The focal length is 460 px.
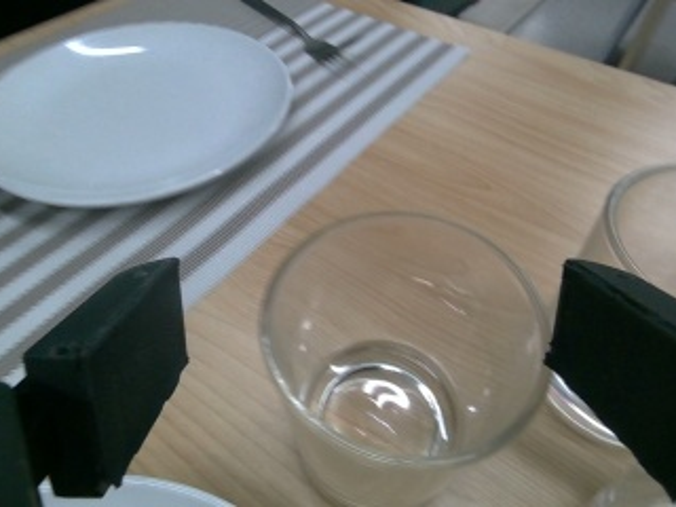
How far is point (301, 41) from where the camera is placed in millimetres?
378

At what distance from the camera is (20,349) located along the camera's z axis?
200 millimetres

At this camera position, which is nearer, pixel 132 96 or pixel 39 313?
pixel 39 313

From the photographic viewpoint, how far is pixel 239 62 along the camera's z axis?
333 mm

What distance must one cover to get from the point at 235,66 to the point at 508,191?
0.210 meters

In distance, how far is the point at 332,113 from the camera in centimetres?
31.5

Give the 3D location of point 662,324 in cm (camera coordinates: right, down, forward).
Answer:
(4.5, 1.0, 6.4)

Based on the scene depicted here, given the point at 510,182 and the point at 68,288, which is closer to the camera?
the point at 68,288

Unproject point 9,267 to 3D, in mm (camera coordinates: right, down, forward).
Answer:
(-167, 7, 229)

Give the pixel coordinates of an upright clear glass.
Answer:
[406,349]

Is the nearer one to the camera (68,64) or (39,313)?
(39,313)

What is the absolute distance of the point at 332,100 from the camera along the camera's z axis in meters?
0.324

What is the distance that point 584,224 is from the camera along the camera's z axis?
0.252m

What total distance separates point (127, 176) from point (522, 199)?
0.754 feet

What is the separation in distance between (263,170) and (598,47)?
1911 millimetres

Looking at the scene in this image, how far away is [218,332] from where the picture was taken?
0.208 meters

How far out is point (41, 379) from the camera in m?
0.061

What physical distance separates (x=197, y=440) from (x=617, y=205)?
0.171 metres
